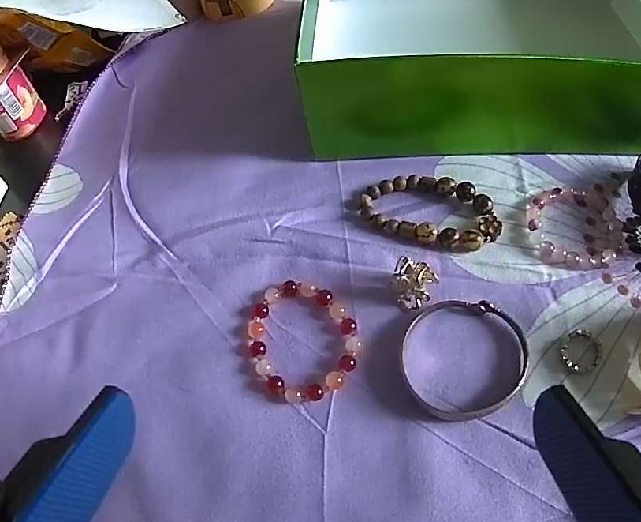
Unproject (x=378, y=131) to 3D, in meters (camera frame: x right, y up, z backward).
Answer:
(0.032, 0.073, -0.265)

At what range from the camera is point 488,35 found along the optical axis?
33.7 cm

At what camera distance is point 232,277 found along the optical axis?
0.832 ft

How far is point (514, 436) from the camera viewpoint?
191mm

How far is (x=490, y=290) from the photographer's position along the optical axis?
0.23 metres

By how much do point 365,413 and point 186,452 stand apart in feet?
0.28

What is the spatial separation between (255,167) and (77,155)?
0.15 meters

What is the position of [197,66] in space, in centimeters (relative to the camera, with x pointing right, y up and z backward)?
(-10.1, 15.8, -36.6)

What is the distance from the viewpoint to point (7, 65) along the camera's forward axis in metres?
0.32

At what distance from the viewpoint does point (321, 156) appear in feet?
0.94

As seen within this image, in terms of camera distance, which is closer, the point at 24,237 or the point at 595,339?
the point at 595,339

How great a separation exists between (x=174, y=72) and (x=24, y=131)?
14.9 centimetres

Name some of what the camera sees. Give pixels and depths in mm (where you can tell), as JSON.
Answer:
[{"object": "green box", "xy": [514, 121], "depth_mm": 249}, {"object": "red bead bracelet", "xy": [303, 339]}, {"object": "purple cloth", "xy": [191, 192], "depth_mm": 290}]

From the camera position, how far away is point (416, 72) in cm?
22.7

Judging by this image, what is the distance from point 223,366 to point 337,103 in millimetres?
147

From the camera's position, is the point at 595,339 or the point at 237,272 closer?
the point at 595,339

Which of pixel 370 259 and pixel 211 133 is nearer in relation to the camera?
pixel 370 259

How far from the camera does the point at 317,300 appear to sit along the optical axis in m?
0.24
